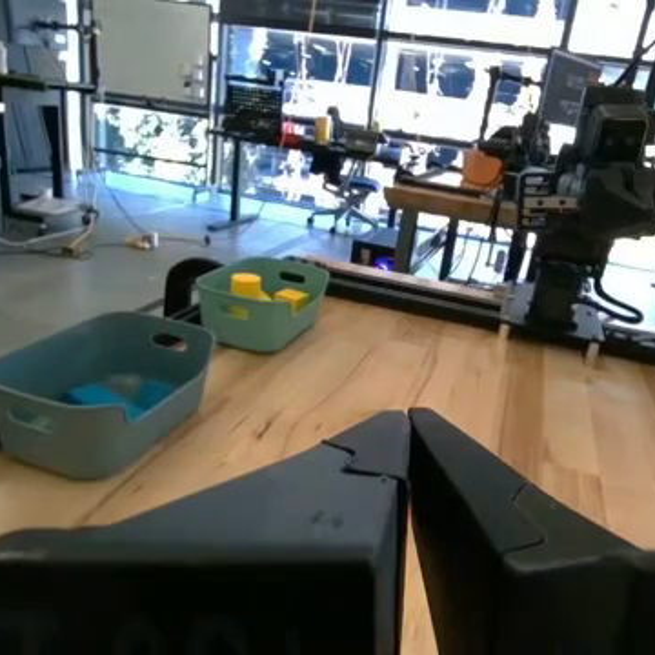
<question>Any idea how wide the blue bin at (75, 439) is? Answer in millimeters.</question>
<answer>roughly 157 mm</answer>
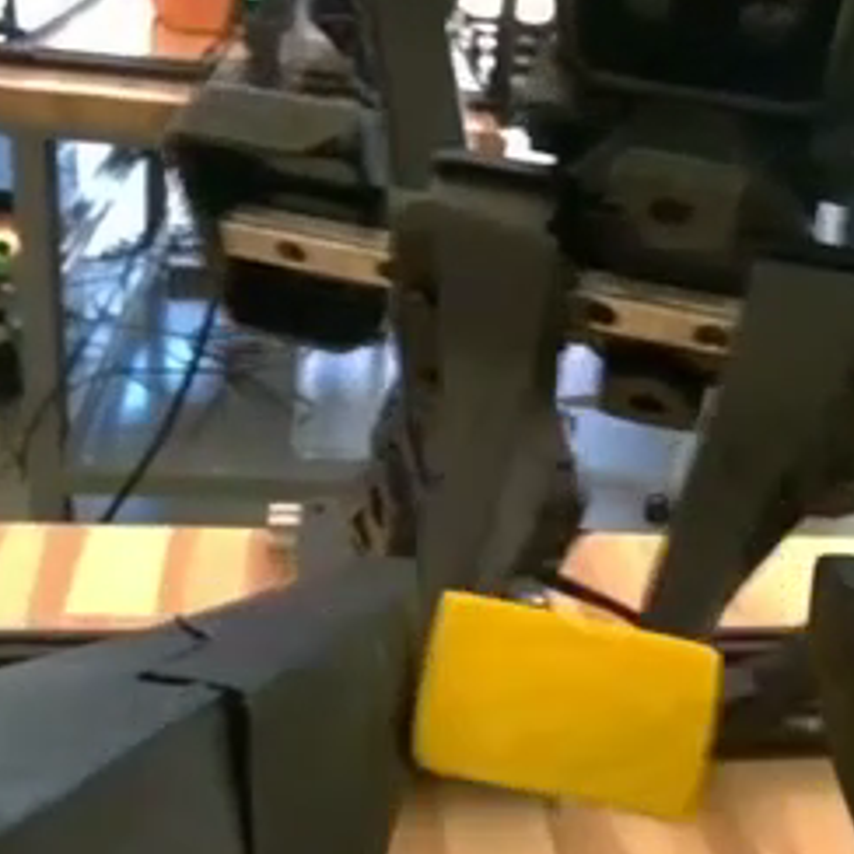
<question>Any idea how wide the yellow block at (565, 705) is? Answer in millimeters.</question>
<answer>roughly 16 mm</answer>
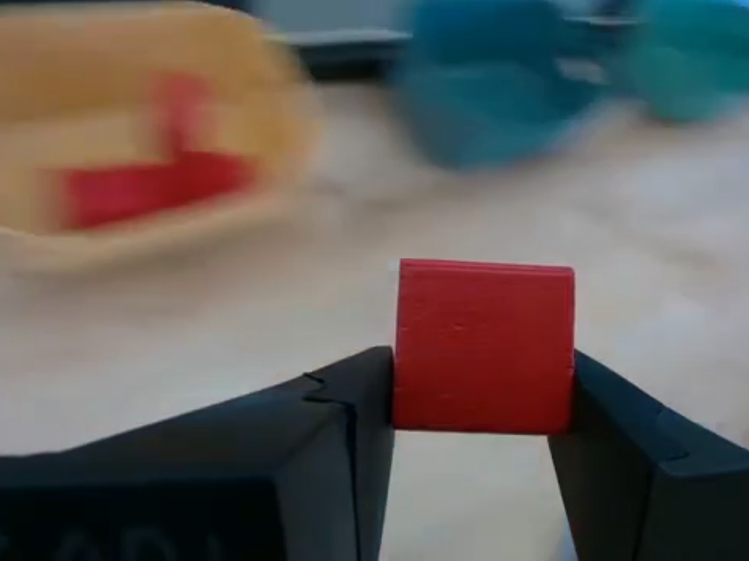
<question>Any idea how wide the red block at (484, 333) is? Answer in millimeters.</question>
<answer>roughly 30 mm</answer>
